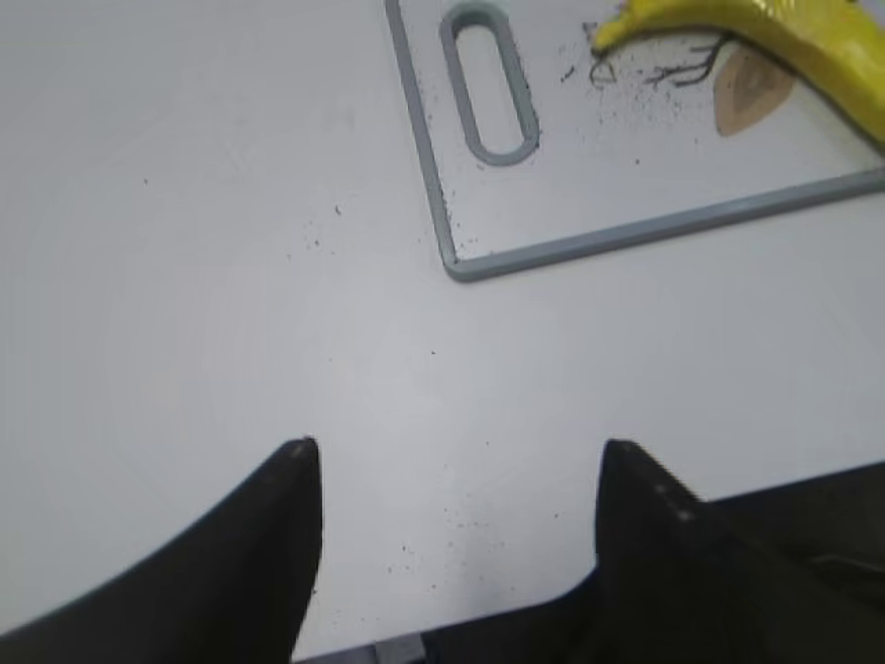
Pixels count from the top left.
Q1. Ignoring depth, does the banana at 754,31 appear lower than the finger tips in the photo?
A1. No.

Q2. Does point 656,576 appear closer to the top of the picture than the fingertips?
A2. No.

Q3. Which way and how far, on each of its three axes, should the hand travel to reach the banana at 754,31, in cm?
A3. Move the gripper 16.2 centimetres right, 8.5 centimetres up and 29.8 centimetres forward.

